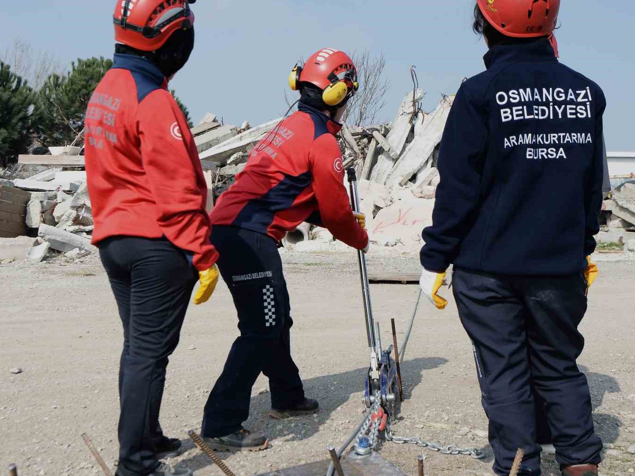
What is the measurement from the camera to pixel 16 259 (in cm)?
1170

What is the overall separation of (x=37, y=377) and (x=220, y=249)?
2211mm

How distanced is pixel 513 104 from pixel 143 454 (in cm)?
219

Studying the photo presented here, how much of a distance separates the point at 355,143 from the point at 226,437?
14546 mm

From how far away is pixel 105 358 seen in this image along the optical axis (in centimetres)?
557

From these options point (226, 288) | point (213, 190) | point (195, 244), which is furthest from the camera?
point (213, 190)

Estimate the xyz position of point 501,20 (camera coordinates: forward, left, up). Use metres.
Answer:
(2.88, -0.78, 0.93)

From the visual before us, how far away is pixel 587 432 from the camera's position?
285 cm

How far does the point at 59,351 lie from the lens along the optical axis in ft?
19.1

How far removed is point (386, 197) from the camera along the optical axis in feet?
48.7

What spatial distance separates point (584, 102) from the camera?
2.82 m

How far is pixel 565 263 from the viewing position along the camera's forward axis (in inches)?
110

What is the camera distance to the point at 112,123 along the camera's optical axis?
289 cm

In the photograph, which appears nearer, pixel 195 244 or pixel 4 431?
pixel 195 244

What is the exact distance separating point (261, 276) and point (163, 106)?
114 cm

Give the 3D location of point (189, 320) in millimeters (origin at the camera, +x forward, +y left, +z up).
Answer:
(7144, 1349, -870)

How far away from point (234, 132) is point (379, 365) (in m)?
16.2

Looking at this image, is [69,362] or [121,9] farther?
[69,362]

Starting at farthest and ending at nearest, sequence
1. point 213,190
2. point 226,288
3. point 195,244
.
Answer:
point 213,190 → point 226,288 → point 195,244

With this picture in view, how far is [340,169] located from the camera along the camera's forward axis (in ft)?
12.5

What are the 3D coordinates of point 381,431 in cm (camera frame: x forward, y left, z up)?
(367, -35, -105)

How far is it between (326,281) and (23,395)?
5.74 metres

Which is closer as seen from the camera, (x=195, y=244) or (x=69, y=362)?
(x=195, y=244)
